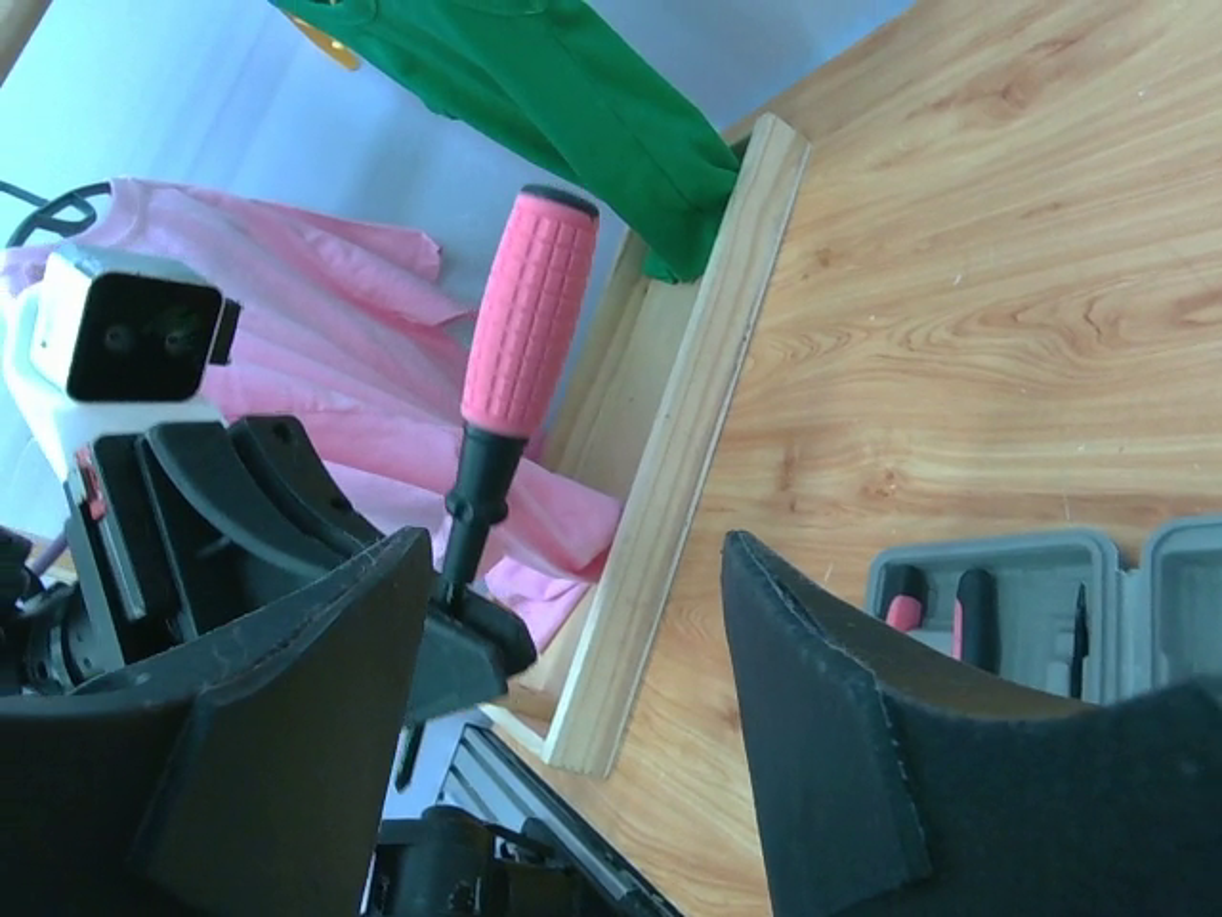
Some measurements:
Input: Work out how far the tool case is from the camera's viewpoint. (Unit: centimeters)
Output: 27.1
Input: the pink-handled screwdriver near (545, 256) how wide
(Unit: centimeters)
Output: 1.9
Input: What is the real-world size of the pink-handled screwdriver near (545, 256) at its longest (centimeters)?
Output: 10.4
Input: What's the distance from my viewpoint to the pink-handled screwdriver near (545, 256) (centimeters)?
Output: 16.1
